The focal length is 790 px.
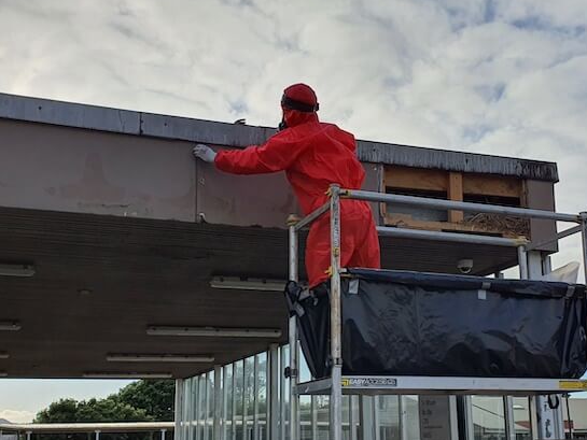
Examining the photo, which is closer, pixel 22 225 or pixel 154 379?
pixel 22 225

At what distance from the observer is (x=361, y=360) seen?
4112mm

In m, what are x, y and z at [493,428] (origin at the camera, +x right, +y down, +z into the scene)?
(1.93, 2.02, 7.44)

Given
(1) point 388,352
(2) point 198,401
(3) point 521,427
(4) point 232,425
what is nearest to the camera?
(1) point 388,352

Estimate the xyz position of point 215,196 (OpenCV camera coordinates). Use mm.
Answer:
(-544, -165, 5670)

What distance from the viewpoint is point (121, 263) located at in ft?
23.0

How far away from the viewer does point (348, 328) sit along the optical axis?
412 centimetres

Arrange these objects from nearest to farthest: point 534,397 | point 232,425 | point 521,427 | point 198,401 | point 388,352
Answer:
point 388,352
point 534,397
point 521,427
point 232,425
point 198,401

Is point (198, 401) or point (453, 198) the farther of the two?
point (198, 401)

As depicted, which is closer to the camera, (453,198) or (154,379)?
(453,198)

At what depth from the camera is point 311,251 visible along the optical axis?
15.1ft

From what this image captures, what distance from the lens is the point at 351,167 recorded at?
16.6 ft

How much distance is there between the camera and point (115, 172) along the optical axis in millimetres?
5507

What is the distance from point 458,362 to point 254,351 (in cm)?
907

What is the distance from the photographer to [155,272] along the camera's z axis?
294 inches

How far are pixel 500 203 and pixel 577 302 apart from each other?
1.81 meters

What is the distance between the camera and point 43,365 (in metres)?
15.4

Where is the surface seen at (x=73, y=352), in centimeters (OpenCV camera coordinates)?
(-366, 222, 1342)

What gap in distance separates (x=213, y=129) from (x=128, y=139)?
23.4 inches

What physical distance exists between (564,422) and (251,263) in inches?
120

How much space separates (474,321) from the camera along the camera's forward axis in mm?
4430

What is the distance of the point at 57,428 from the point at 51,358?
13.5 m

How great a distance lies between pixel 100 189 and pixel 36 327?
5.89 meters
